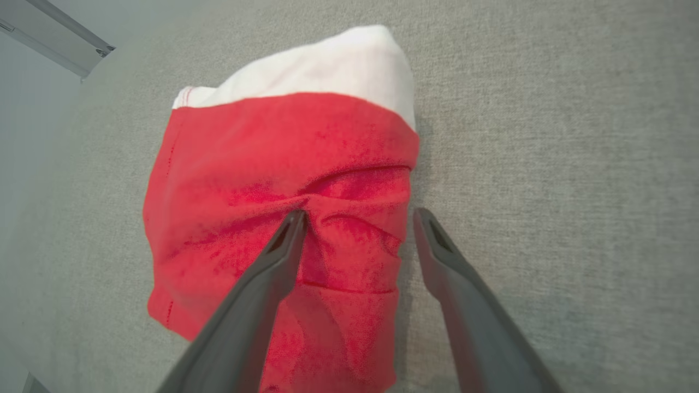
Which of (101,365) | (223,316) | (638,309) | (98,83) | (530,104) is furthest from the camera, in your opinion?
(98,83)

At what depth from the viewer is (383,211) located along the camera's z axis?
101 millimetres

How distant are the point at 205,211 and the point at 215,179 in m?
0.014

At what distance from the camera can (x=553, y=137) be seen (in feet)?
0.379

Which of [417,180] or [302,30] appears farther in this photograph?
[302,30]

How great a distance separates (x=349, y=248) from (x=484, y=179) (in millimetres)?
70

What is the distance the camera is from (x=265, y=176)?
4.04 inches

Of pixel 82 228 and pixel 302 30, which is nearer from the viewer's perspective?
pixel 302 30

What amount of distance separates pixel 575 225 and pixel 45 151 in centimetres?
62.8

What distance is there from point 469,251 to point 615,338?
0.183 feet

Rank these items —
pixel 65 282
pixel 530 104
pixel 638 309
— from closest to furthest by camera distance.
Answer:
pixel 638 309
pixel 530 104
pixel 65 282

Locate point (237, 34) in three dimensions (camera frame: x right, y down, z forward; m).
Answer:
(-0.104, -0.152, 0.249)

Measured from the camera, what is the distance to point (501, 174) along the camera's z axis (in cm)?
11.9

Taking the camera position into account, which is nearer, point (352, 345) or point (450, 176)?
point (352, 345)

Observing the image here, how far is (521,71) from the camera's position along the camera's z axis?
5.13 inches

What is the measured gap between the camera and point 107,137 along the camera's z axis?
0.288m

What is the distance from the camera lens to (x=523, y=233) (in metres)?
0.109

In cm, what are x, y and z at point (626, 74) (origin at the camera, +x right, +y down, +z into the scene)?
(12.3, -5.4, 11.2)

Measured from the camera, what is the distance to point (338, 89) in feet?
0.321

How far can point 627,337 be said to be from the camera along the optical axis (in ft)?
0.290

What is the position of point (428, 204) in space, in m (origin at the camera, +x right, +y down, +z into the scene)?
(0.038, 0.004, 0.127)

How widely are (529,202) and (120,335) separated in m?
0.276

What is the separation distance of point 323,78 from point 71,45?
3.993ft
